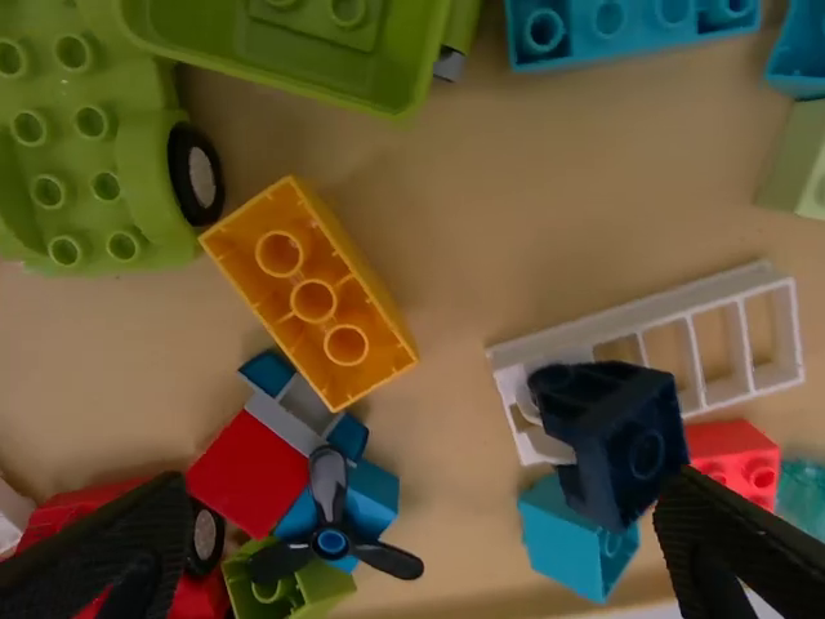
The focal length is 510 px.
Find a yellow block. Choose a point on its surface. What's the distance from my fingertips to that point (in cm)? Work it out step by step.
Where the fingertips would meet: pixel (426, 497), depth ≈ 9.5 cm
Yellow block: pixel (310, 299), depth ≈ 15.0 cm
Ahead = object depth − fingertip depth = 15.0 − 9.5 = 5.5 cm
Right of the fingertips ≈ -3.4 cm
Down from the fingertips ≈ -3.9 cm
Total distance = √(ahead² + right² + down²) = √(5.5² + (-3.4)² + (-3.9)²) = 7.6 cm
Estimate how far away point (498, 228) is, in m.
0.163
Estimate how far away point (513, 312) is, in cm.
17.2
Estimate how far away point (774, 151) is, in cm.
15.5
